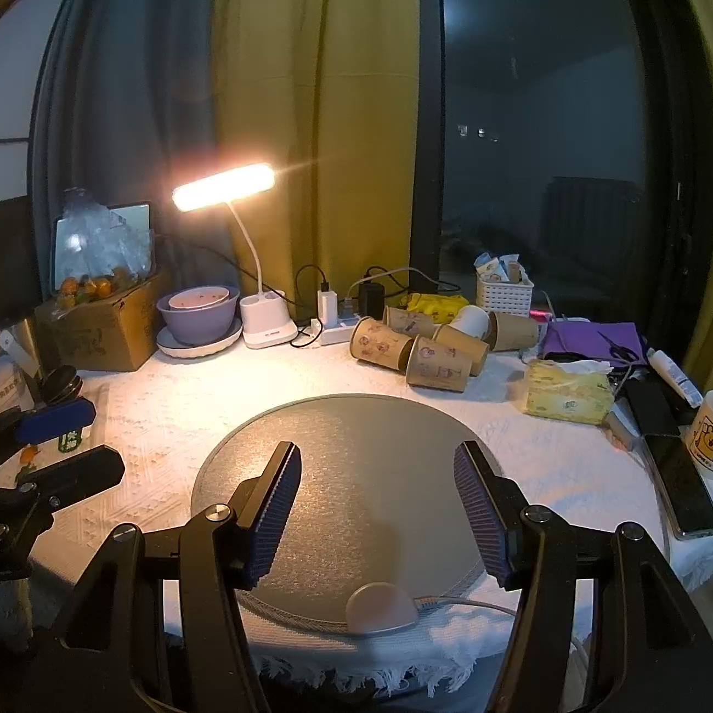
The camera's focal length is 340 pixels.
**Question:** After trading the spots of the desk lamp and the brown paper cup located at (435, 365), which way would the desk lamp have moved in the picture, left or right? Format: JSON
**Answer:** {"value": "right"}

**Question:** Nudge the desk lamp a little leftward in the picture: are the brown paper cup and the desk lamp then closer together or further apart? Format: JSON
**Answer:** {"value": "further apart"}

